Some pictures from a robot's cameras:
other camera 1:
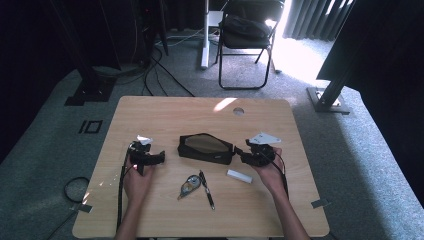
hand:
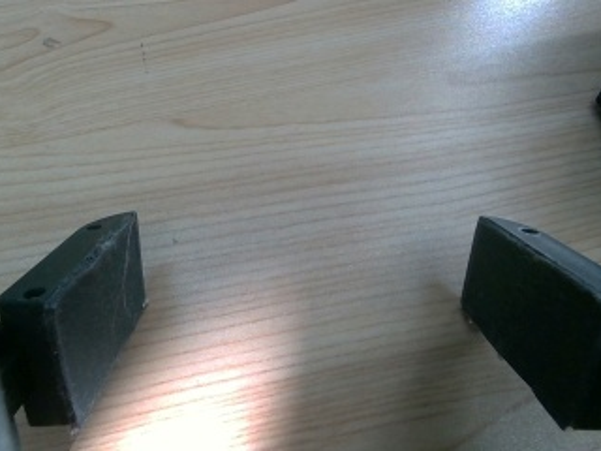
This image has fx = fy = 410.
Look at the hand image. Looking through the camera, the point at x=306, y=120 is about 129 mm away.
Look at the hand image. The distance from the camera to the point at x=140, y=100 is 129 mm.
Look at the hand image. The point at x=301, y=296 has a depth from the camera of 104 mm.
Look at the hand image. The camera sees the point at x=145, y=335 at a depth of 98 mm.
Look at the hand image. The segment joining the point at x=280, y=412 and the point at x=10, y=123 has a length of 120 mm.
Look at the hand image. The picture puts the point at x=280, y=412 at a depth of 92 mm.
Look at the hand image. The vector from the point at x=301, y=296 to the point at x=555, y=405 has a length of 55 mm.
